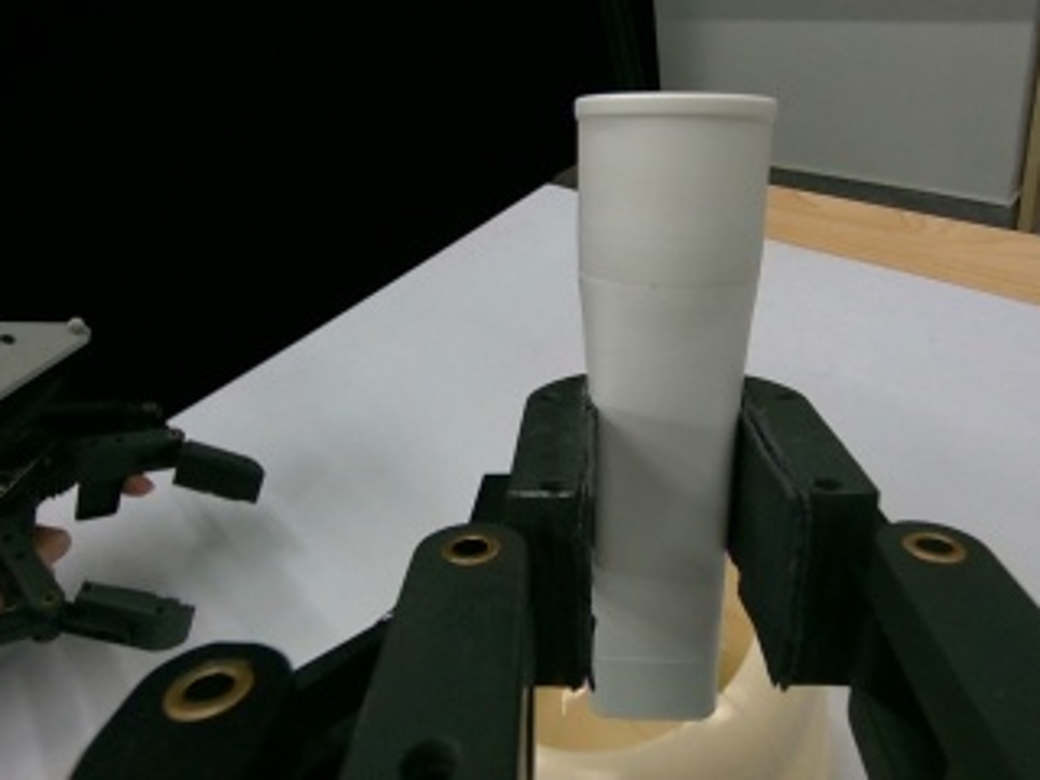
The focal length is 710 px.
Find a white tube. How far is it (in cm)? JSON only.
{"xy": [671, 144], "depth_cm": 7.9}
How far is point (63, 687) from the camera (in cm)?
32.5
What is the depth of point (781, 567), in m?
0.08
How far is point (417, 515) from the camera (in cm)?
35.7
